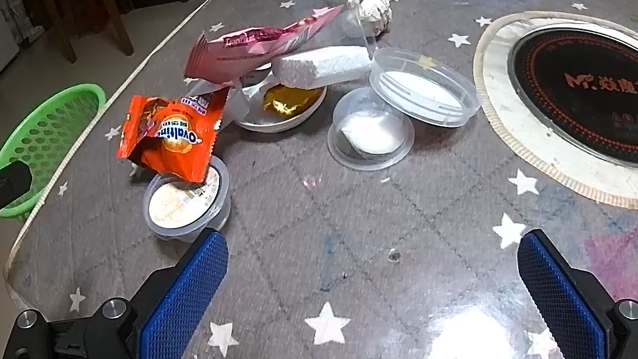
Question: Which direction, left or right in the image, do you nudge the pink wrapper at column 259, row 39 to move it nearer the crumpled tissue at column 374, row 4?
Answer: right

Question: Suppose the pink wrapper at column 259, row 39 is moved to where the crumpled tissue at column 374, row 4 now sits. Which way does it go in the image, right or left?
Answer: right

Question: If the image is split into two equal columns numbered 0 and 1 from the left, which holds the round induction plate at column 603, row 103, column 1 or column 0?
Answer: column 1

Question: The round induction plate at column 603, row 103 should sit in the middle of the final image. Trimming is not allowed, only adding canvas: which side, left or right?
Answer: right

